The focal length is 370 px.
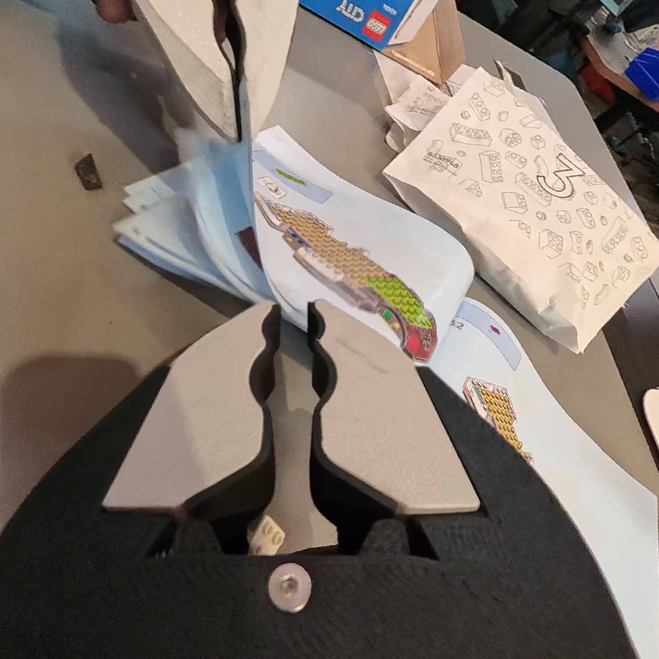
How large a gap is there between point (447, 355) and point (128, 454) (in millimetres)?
182

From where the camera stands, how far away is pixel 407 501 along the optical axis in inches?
2.59

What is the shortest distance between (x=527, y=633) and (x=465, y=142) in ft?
1.002

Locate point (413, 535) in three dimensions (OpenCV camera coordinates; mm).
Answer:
(13, 34, 64)

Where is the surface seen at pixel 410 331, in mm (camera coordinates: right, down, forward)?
(37, 1, 178)

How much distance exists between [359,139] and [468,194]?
0.097 meters

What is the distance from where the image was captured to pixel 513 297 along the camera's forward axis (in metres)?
0.283

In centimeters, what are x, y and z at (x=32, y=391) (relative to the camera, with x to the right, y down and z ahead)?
(-11.3, 2.3, 13.2)

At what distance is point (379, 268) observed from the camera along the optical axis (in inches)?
7.75

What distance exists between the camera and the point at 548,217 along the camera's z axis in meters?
0.272

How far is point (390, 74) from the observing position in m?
0.366

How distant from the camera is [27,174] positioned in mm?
163

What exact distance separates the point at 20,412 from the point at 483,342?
0.234 m

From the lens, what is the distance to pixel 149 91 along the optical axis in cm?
21.9

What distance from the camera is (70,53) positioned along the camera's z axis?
0.202m

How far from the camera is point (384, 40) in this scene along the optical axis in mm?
364
